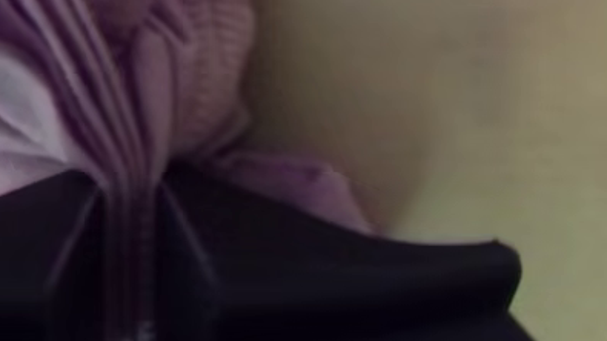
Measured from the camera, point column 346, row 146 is 11.8 centimetres away.
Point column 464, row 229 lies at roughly 11.3 centimetres from the camera.
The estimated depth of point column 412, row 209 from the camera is 11.6 centimetres.
